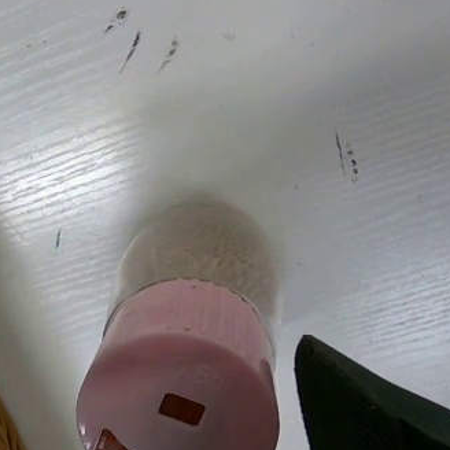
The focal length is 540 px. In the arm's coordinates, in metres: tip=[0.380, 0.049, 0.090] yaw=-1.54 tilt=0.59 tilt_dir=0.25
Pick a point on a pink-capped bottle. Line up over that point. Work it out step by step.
Pink-capped bottle: at (191, 417)
Where the gripper would land: (140, 345)
Offset right in the picture ≈ 0.017 m
Offset up in the picture ≈ -0.004 m
Picture right, in the arm's axes = (cos(yaw), sin(yaw)) = (cos(-1.54), sin(-1.54)) = (0.031, -1.000)
Picture up, in the arm's axes = (-sin(yaw), cos(yaw)) = (1.000, 0.031)
Move = offset right × picture right + offset up × picture up = 0.017 × (0.031, -1.000) + (-0.004) × (1.000, 0.031) = (-0.003, -0.017) m
Target = tip + move = (0.380, 0.049) + (-0.003, -0.017) = (0.377, 0.032) m
Length of the move = √((-0.003)² + (-0.017)²) = 0.017 m
Lined up before moving (within 0.02 m)? 0.017 < 0.02, so yes
